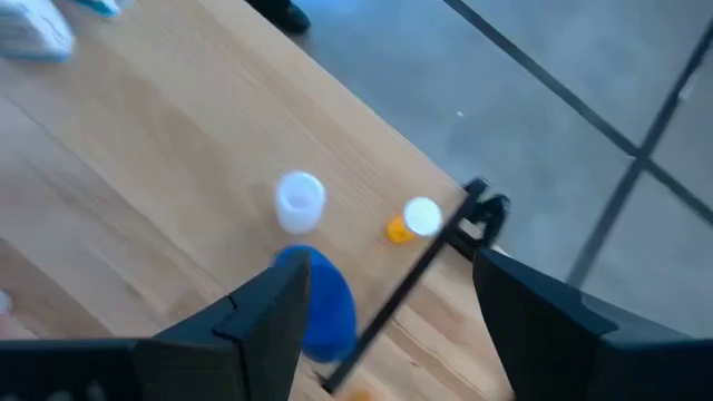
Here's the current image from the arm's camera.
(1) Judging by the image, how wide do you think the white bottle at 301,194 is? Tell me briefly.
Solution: Width-wise, the white bottle at 301,194 comes in at 3.2 cm.
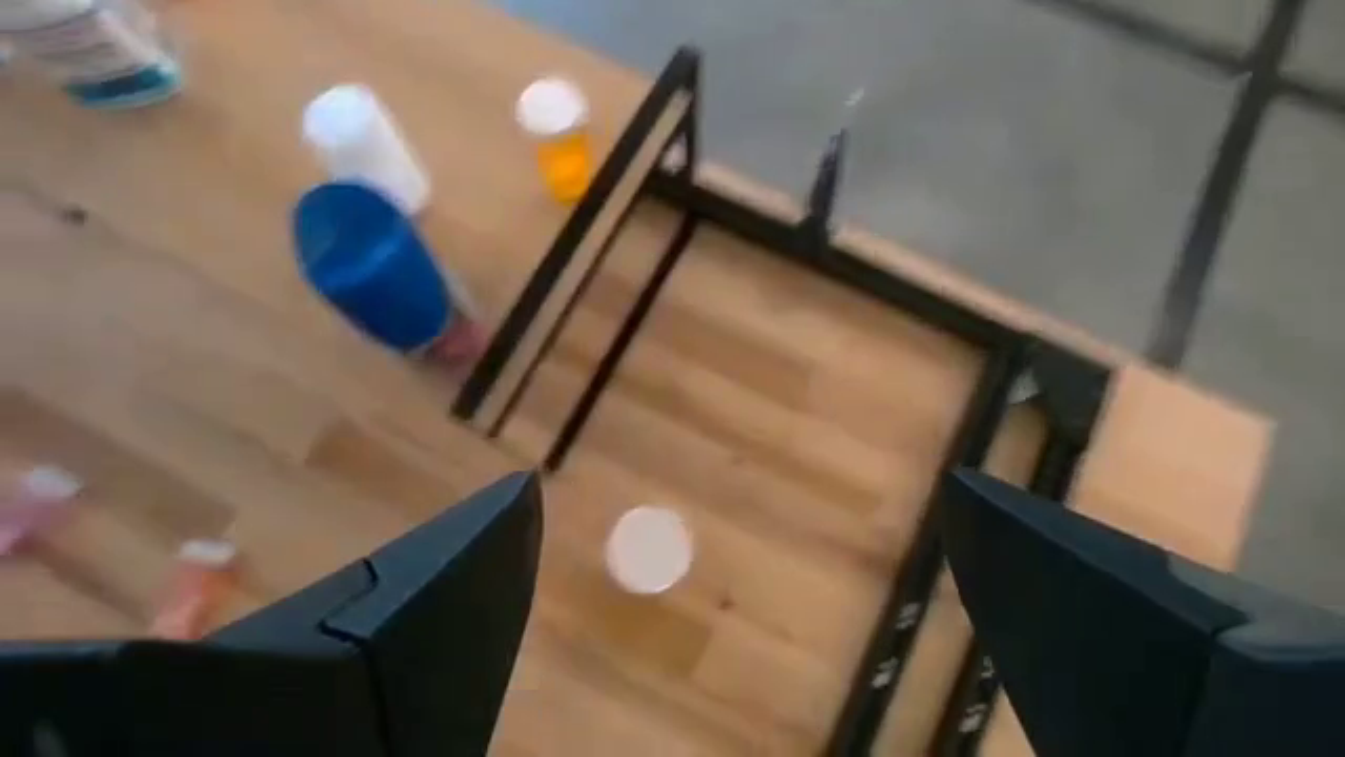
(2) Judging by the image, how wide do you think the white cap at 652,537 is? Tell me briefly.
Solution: Width-wise, the white cap at 652,537 comes in at 4.7 cm.
